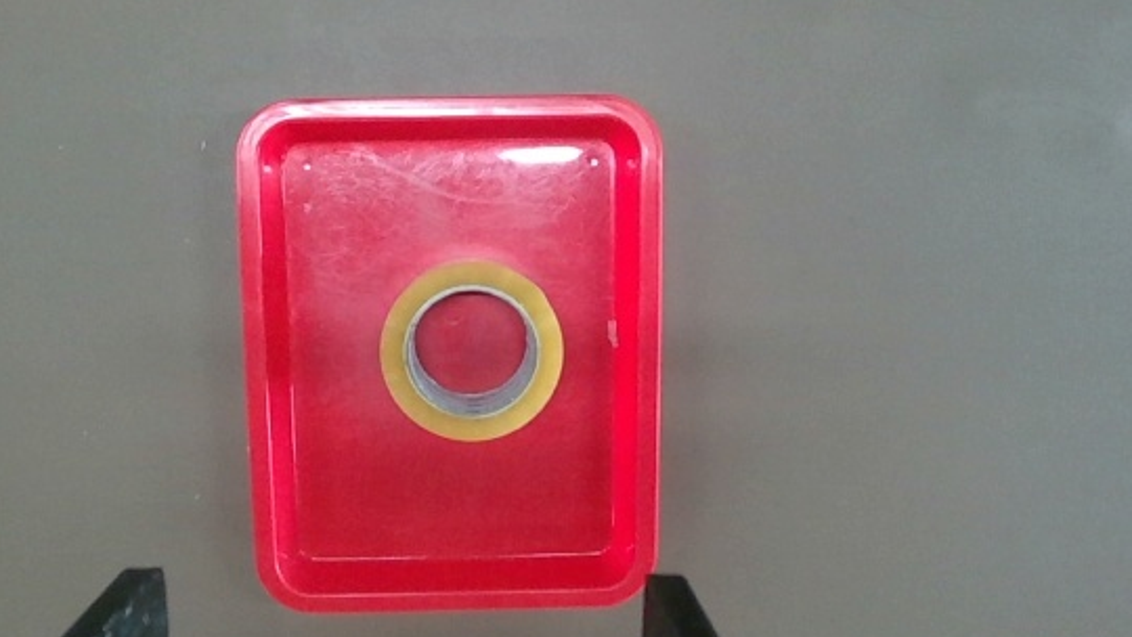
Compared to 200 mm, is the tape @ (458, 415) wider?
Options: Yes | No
No
